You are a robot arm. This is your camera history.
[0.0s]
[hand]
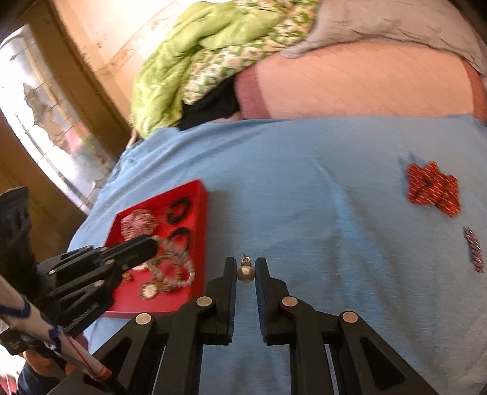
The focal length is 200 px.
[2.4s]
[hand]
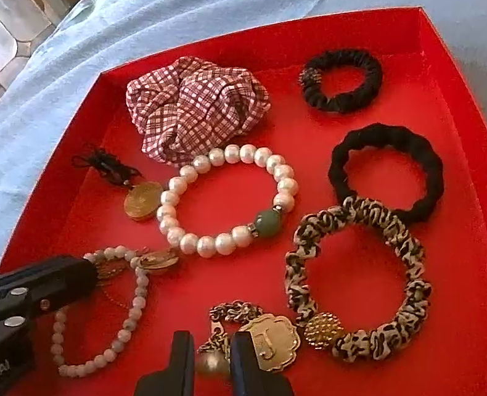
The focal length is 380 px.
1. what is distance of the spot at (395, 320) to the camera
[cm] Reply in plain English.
Looks like 12.1 cm.
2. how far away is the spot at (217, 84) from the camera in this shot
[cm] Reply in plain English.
19.7 cm, roughly.
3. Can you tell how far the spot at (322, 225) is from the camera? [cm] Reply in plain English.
About 14.3 cm.
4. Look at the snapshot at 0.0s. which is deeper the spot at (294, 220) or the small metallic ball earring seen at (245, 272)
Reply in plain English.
Farther: the spot at (294, 220)
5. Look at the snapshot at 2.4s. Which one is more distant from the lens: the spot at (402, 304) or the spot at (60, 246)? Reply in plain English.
The spot at (60, 246) lies farther out.
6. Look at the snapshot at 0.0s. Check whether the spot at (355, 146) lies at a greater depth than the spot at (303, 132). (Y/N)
N
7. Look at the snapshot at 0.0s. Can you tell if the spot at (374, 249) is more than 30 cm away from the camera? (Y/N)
N
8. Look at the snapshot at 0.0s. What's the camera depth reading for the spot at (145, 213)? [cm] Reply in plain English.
Roughly 35.0 cm from the viewpoint.
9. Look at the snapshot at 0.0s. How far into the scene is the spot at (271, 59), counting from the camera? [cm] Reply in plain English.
Roughly 42.9 cm.
